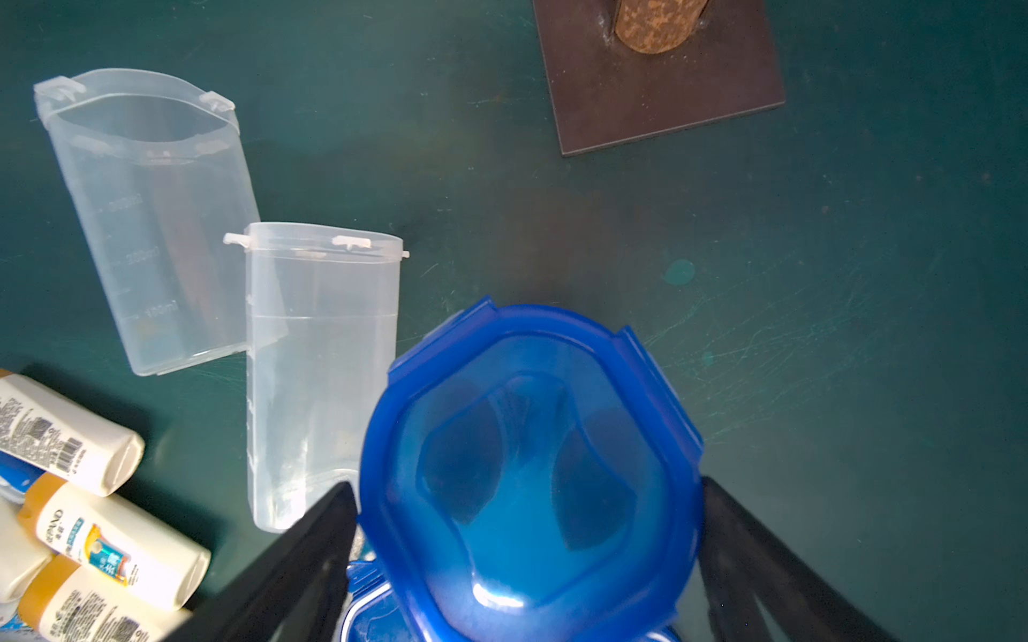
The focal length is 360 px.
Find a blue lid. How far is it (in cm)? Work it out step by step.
Position in the image: (533, 496)
Edges: (361, 469), (697, 469)
Apparent size = 697 - 361 = 336 px
Physical size ≈ 8.7 cm
Distance from the camera = focal length × physical size / apparent size = 360 × 8.7 / 336 = 9.3 cm
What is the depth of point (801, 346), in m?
0.23
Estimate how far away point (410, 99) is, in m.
0.25
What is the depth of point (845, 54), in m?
0.23
